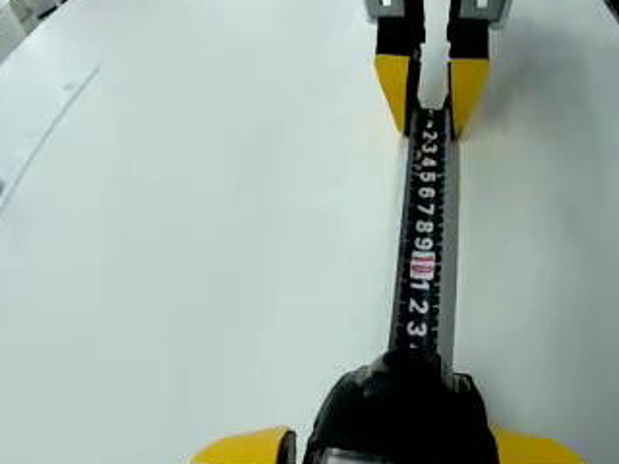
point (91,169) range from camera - 31.7cm
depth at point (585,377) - 13.9cm
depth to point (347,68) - 29.6cm
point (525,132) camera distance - 22.0cm
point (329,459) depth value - 7.9cm
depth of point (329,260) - 20.7cm
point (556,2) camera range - 30.3cm
